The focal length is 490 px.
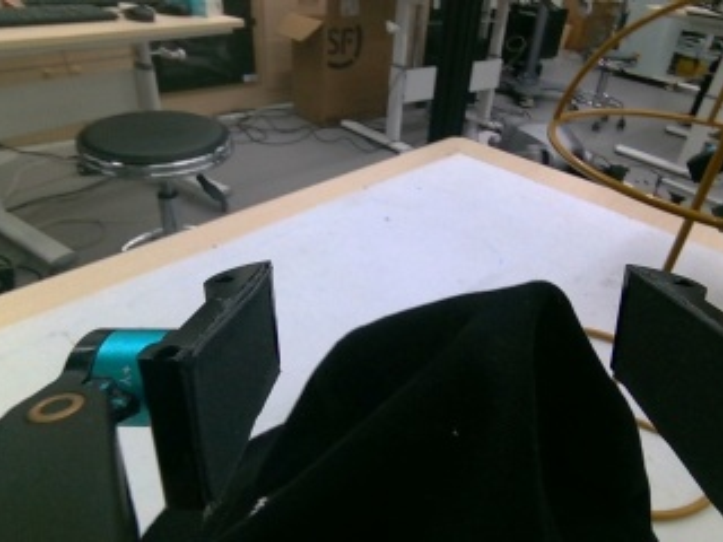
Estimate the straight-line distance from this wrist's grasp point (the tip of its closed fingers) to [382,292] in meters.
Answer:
0.310

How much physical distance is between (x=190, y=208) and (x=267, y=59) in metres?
1.326

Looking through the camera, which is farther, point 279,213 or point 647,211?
point 647,211

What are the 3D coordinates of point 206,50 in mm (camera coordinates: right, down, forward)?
(-783, -1124, 2553)

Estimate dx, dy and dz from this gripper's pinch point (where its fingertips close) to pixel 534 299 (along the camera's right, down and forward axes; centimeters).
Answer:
(2.6, 0.0, 1.0)

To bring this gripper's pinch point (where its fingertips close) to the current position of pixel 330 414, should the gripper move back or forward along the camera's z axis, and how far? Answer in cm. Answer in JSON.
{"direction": "forward", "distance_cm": 5.8}

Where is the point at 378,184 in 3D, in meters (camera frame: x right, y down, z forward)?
(0.022, -0.106, 0.601)

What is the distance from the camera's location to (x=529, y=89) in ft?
11.011

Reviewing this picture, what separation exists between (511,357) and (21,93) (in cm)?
185.7

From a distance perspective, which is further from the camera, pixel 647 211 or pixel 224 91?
pixel 224 91

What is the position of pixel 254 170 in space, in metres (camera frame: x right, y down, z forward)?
(-0.451, -0.427, 2.121)

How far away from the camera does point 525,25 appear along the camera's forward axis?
3.325m

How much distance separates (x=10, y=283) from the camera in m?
1.395

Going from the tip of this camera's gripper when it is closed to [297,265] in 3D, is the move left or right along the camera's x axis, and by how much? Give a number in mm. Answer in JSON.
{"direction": "left", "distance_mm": 75}

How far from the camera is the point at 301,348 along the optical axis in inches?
14.22

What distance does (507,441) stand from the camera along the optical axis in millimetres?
93

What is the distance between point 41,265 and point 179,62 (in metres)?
1.452

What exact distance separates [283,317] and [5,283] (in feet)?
4.411

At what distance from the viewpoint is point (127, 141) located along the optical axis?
1.066 meters

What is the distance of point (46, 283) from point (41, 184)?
1.789m

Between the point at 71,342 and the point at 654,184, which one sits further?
the point at 654,184

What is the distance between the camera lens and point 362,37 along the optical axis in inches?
99.54

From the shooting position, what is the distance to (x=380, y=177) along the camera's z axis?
0.636 meters

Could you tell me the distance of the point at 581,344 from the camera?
0.462 ft

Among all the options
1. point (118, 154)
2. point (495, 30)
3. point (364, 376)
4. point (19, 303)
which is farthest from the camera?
point (495, 30)

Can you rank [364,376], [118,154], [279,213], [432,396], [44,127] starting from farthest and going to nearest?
[44,127], [118,154], [279,213], [364,376], [432,396]

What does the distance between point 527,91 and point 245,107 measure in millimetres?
1915
